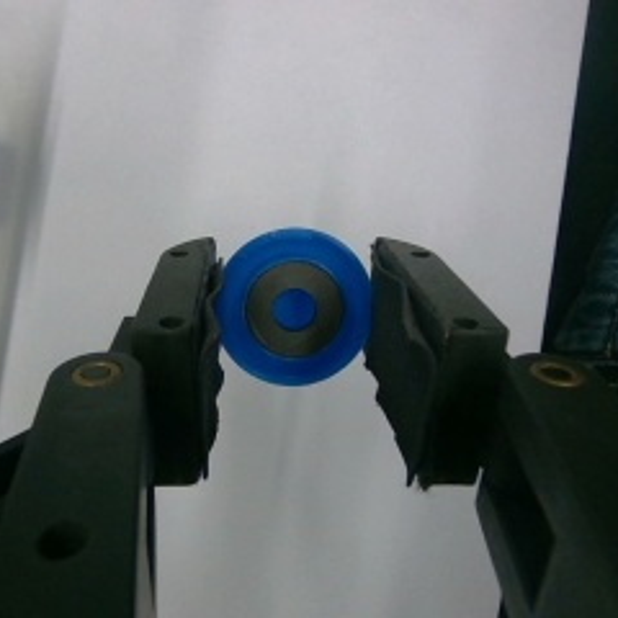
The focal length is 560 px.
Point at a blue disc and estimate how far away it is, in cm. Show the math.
Position in the image: (292, 305)
Edges: (293, 230), (293, 384)
Size in the image = 384 − 230 = 154 px
Physical size ≈ 2.7 cm
Distance from the camera = focal length × physical size / size in the image = 560 × 2.7 / 154 = 9.8 cm
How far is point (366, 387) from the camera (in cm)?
15.2
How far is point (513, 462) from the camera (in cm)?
7.3
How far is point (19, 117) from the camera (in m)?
0.154
